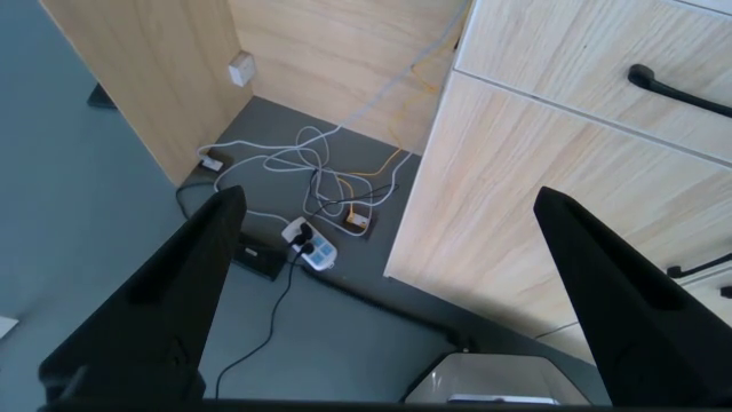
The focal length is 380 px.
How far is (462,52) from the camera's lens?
40.3 cm

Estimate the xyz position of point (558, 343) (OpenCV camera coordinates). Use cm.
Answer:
(47.4, 32.7, 93.2)

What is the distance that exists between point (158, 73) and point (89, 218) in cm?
46.2

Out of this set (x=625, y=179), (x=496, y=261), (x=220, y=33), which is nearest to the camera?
(x=625, y=179)

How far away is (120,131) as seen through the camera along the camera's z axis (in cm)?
117.9

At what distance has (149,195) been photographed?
42.81 inches

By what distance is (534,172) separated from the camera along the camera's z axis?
0.503 meters

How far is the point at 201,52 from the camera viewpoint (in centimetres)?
98.7

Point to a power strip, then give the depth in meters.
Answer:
(309,243), 1.034 meters

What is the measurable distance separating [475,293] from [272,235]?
1.817ft

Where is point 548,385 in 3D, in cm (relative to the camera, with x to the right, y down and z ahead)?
(38.2, 36.5, 79.4)

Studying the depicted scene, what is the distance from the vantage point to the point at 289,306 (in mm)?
981

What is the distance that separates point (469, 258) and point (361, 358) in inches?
15.47

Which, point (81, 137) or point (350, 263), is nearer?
point (350, 263)

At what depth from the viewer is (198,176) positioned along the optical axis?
111.9 centimetres

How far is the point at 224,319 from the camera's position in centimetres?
95.5

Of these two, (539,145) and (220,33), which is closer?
(539,145)

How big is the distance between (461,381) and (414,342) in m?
0.191
